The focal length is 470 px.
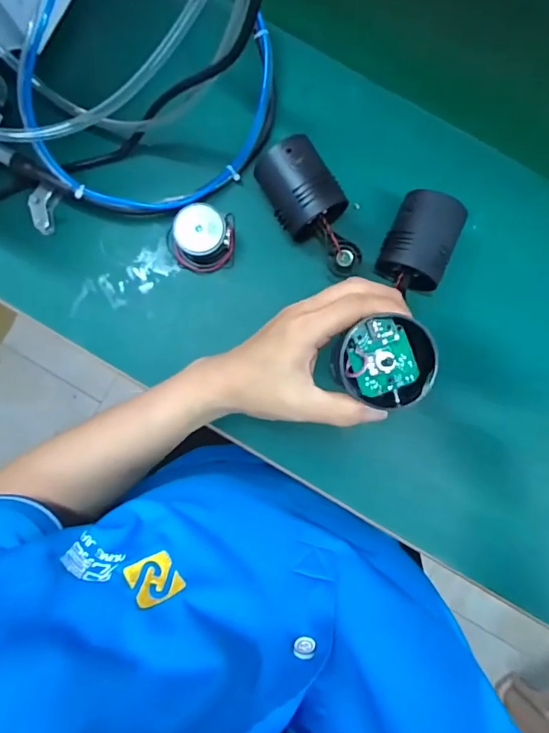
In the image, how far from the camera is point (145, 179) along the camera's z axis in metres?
0.501

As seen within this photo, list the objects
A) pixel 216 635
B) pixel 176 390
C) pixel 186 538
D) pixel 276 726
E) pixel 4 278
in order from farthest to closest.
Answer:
pixel 4 278 > pixel 176 390 > pixel 186 538 > pixel 216 635 > pixel 276 726

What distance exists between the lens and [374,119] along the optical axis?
0.433 m

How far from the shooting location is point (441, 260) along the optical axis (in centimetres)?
38.7

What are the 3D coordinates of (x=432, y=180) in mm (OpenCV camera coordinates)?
(150, -177, 444)

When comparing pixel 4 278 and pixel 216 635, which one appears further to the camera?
pixel 4 278

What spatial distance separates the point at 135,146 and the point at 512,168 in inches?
13.49

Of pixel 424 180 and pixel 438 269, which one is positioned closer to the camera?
pixel 438 269

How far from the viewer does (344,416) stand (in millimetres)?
294

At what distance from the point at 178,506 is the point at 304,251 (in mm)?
255

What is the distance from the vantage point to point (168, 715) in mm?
177

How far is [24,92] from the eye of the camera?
13.33 inches

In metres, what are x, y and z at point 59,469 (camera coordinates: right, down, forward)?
(-0.151, 0.072, 0.329)

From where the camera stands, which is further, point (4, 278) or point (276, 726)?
point (4, 278)

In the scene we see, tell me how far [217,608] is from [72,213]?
0.360 metres

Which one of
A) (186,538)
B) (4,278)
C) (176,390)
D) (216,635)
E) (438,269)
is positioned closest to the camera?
(216,635)

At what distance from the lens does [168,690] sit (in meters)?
0.186

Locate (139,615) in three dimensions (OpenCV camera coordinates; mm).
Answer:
(-62, 114, 214)

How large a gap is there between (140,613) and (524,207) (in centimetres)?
45.0

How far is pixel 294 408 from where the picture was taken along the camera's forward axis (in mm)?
295

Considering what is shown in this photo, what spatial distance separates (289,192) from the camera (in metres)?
0.373

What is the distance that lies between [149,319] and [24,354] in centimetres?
85.1

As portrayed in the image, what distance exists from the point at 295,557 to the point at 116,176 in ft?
1.338
